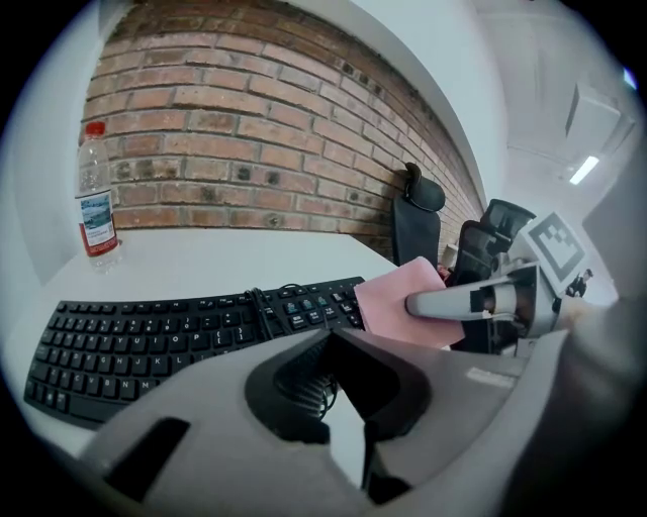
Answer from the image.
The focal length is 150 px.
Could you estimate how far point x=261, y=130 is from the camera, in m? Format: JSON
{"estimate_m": 0.300}
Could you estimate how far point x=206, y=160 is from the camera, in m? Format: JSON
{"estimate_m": 0.271}
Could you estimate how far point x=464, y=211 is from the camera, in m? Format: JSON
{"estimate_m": 1.293}
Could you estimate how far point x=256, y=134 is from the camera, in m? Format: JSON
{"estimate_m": 0.300}
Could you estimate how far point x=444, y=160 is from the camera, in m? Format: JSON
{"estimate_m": 0.716}
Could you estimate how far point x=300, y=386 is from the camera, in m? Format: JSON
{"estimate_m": 0.070}
